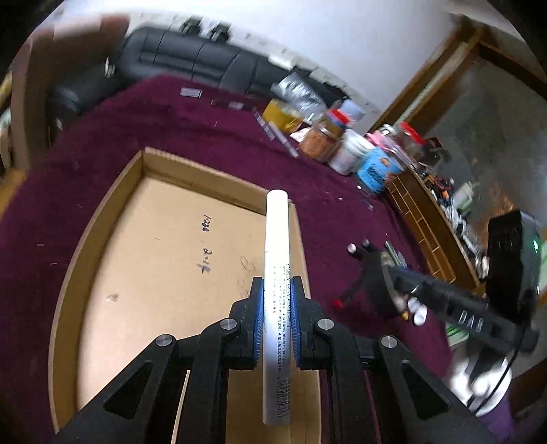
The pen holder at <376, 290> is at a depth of 17.0 cm.
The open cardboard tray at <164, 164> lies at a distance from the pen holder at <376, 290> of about 25.6 cm.
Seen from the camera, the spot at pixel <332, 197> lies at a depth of 41.2 cm.
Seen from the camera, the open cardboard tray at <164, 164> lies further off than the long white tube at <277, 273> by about 9.8 cm.
